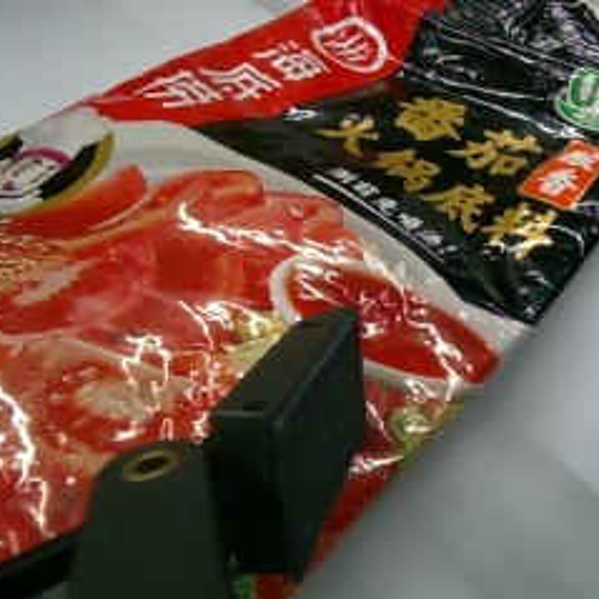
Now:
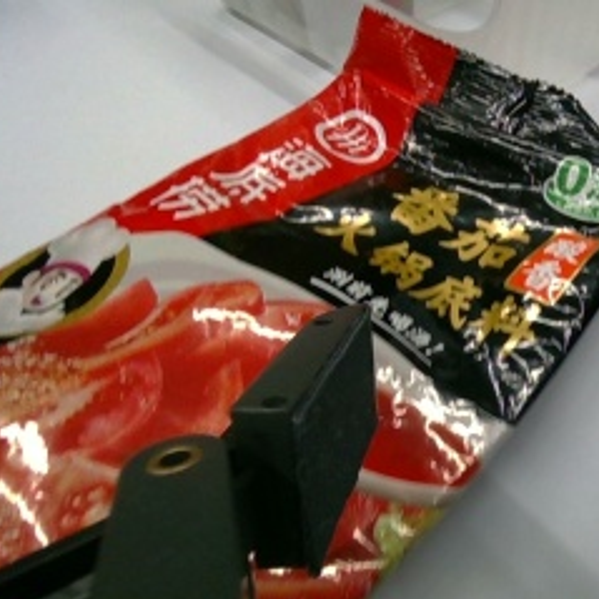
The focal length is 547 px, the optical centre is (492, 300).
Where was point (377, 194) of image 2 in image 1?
[379, 101]
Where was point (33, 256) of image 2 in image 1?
[3, 143]
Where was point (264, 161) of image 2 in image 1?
[257, 61]
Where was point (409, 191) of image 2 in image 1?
[414, 100]
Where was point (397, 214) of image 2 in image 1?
[401, 121]
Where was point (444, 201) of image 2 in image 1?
[451, 112]
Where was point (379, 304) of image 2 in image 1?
[387, 204]
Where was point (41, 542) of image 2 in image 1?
[26, 418]
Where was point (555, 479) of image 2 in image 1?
[568, 390]
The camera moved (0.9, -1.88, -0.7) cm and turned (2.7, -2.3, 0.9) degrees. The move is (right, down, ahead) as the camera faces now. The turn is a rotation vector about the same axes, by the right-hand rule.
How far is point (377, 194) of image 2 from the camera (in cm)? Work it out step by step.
Same point in image 1: (379, 101)
Lens distortion: small
With the camera's turn undone = (379, 101) rotated by (-2.7, 2.3, -0.9) degrees = (400, 133)
Shift in y = 133 - 194 = -61 px
Pixels from centre = 133 - 300 = -167 px
Depth = (focal length * move down - pixels from centre * move ahead) / shift = (547 * (-1.88) - (-167) * (-0.7)) / (-61) = (-1028.36 - 116.9) / (-61) = -1145.26 / (-61) = 18.8 cm
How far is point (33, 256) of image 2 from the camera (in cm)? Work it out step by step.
Same point in image 1: (3, 143)
Lens distortion: small
With the camera's turn undone = (3, 143) rotated by (-2.7, 2.3, -0.9) degrees = (44, 182)
Shift in y = 182 - 256 = -74 px
Pixels from centre = 182 - 300 = -118 px
Depth = (focal length * move down - pixels from centre * move ahead) / shift = (547 * (-1.88) - (-118) * (-0.7)) / (-74) = (-1028.36 - 82.6) / (-74) = -1110.96 / (-74) = 15.0 cm
